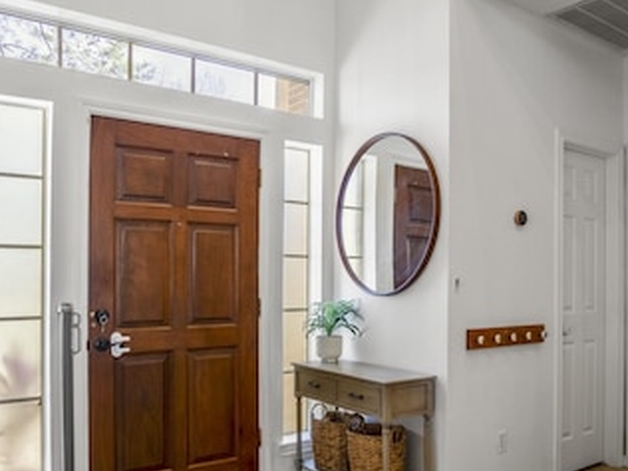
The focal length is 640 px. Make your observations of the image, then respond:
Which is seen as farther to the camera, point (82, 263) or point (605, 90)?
point (605, 90)

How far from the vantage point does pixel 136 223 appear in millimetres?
3384

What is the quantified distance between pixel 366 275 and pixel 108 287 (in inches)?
53.2

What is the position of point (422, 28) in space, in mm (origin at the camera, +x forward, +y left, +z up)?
(3425, -575, 1060)

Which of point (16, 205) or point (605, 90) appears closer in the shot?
point (16, 205)

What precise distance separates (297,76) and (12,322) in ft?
6.78

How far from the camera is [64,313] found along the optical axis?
3.12 m

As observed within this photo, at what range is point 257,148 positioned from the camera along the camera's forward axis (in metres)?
3.74

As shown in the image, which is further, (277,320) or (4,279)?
(277,320)

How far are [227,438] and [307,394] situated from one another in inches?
19.9

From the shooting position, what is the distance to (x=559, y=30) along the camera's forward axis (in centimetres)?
376

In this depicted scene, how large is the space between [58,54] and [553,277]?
2.82 meters

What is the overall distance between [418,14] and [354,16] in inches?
22.2

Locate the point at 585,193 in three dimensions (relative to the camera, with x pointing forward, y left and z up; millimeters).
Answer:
(3940, -1717, 264)

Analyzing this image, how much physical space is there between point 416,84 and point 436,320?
1247 millimetres

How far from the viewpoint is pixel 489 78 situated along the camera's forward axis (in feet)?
11.2

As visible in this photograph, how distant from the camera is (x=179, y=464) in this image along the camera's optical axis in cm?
338

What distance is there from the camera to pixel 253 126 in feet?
12.2

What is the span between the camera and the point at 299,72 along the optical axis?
3971 mm

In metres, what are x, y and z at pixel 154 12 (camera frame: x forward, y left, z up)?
(3.51, 0.79, 1.11)

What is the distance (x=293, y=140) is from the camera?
12.7ft
